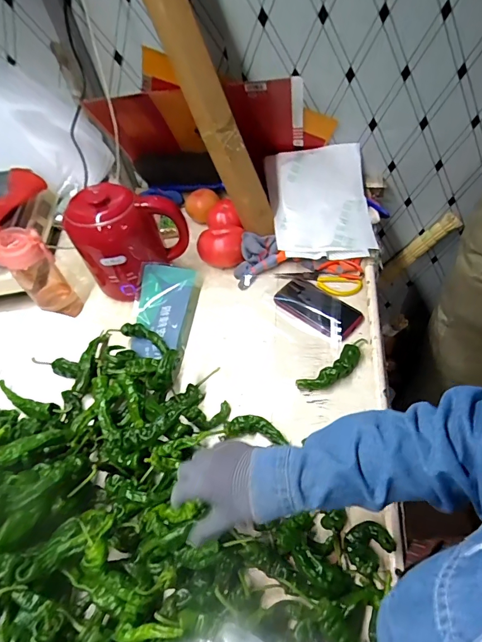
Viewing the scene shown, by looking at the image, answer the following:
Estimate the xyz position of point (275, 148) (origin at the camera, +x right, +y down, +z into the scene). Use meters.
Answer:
(0.092, -0.408, 0.967)

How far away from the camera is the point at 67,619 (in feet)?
1.430

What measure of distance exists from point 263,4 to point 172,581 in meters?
1.053

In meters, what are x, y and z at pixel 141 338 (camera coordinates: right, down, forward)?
(-0.176, 0.037, 0.764)

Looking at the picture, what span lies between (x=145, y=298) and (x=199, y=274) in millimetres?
121

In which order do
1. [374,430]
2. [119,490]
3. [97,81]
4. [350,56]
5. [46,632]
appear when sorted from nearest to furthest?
[374,430] → [46,632] → [119,490] → [350,56] → [97,81]

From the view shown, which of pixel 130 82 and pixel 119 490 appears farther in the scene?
pixel 130 82

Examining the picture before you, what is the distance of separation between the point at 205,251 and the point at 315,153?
0.362 meters

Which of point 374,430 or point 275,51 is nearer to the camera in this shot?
point 374,430

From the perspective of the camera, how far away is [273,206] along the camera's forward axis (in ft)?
2.859

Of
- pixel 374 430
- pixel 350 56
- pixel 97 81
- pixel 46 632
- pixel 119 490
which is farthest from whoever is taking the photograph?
pixel 97 81

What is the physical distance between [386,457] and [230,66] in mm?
920

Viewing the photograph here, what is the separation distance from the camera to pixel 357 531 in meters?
0.475

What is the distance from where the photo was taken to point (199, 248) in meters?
0.872

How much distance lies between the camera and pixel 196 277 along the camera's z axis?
0.850 meters

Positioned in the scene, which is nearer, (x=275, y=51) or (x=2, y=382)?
(x=2, y=382)

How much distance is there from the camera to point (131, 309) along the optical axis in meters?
0.847

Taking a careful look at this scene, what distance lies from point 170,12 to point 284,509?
787 mm

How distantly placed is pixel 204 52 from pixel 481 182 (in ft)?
2.207

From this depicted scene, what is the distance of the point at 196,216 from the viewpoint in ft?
3.228

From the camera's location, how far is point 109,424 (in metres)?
0.608

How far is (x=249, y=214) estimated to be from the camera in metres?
0.879

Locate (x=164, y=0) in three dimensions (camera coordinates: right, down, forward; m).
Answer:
(-0.114, -0.520, 0.706)
